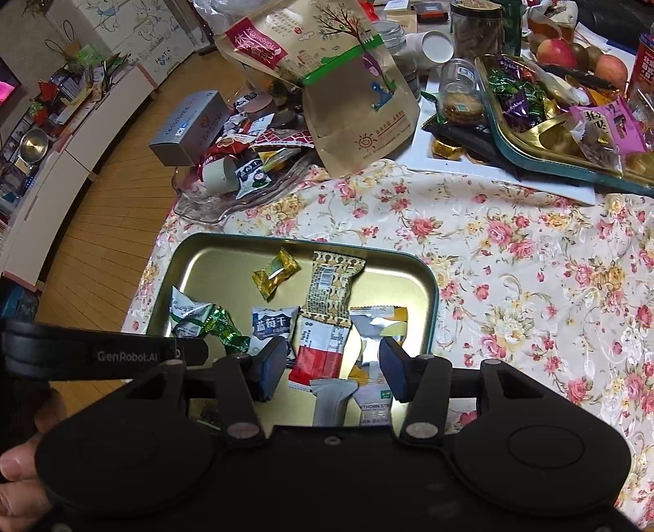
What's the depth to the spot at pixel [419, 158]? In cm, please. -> About 32.5 cm
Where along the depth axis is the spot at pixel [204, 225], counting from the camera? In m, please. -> About 0.375 m
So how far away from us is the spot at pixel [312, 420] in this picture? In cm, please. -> About 25.5 cm
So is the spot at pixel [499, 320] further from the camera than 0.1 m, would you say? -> Yep
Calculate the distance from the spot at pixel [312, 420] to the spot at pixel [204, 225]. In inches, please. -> About 10.9 in
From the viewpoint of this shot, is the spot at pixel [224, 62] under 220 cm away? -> Yep
